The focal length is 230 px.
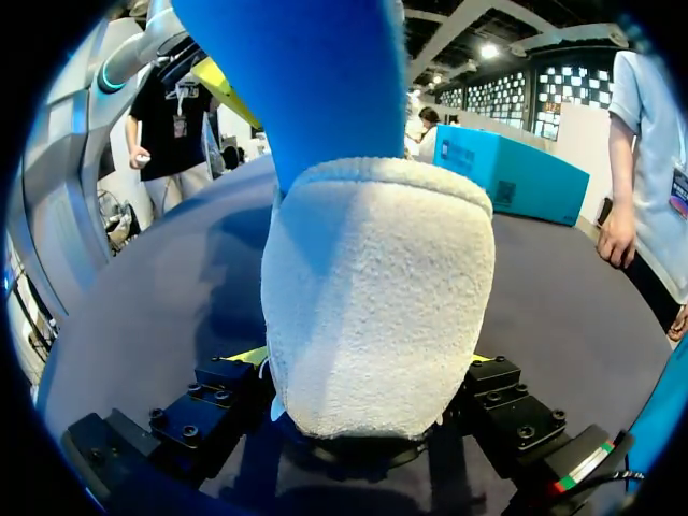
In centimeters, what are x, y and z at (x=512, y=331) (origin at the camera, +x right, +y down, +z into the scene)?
(12.4, 5.5, 14.7)

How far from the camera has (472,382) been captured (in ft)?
0.218

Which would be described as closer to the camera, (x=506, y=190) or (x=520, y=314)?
(x=520, y=314)

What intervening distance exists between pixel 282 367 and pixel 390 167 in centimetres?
6.6

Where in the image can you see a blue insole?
(302, 87)

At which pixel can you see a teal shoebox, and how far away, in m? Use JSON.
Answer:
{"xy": [516, 173], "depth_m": 0.307}

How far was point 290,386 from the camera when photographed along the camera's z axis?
6.1 cm

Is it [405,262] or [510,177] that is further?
[510,177]

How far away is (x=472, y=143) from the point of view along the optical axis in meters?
0.369

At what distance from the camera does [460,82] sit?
14.575 ft

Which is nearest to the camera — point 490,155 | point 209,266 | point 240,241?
point 209,266

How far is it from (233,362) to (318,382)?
0.131ft

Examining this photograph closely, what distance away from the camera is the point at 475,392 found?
2.49 inches

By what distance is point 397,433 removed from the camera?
56 millimetres

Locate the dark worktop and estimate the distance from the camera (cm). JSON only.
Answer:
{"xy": [173, 280], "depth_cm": 18.4}

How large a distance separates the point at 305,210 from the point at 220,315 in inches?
5.78

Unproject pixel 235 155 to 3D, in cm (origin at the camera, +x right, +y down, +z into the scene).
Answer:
(-176.1, -156.0, 262.0)

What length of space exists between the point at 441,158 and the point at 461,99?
6.748 m

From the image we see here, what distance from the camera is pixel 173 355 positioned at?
117 mm

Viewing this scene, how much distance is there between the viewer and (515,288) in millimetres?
189
